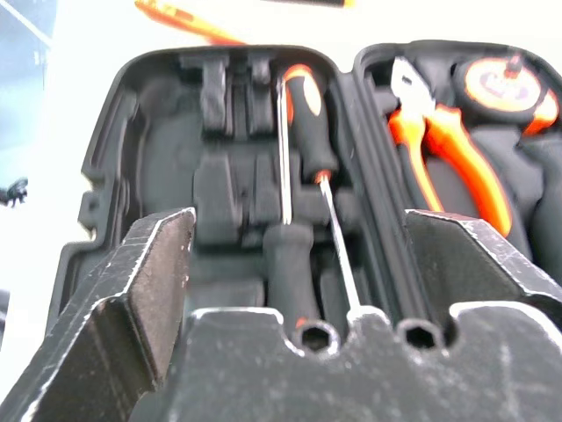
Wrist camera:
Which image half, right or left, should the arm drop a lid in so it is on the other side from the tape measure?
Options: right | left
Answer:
left
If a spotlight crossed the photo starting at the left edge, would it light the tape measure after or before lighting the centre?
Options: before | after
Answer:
after
